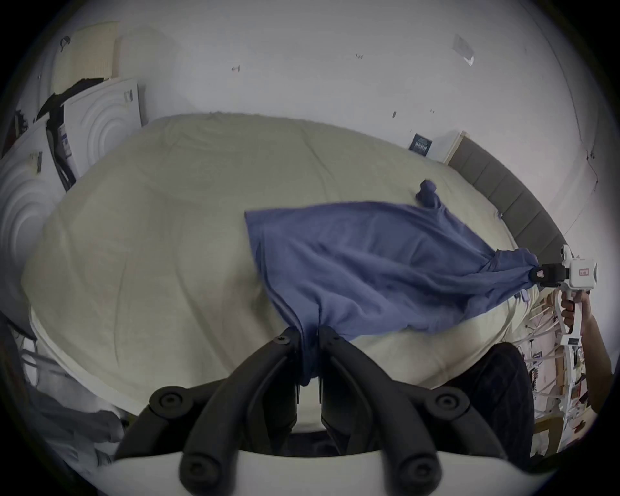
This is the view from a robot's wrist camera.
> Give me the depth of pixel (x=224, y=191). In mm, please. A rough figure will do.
318 millimeters.
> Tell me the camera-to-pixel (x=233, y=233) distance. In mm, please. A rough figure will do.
264 millimeters.
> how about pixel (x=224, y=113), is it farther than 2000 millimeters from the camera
No.
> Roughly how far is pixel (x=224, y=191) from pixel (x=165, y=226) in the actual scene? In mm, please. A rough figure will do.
131 millimeters.
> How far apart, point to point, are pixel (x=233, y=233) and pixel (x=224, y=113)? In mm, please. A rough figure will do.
860 millimeters.
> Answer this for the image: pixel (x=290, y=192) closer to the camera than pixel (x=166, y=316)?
No.
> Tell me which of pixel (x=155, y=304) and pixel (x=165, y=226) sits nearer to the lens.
Pixel (x=155, y=304).
